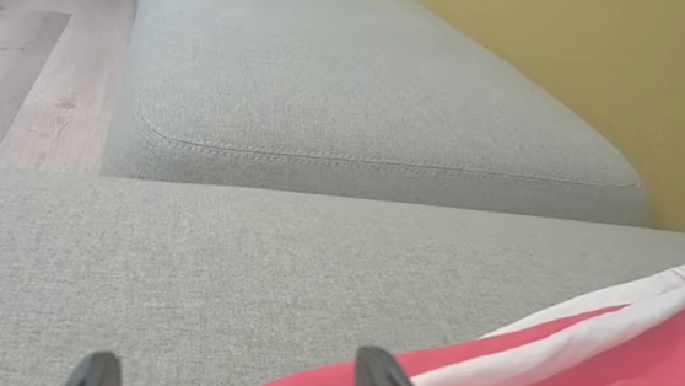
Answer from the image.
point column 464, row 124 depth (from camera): 0.655m
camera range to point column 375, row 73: 0.706m
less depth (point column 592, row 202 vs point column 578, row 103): point column 592, row 202
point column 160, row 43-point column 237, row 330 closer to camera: point column 237, row 330
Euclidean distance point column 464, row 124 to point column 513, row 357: 0.453m
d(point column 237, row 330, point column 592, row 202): 0.498m
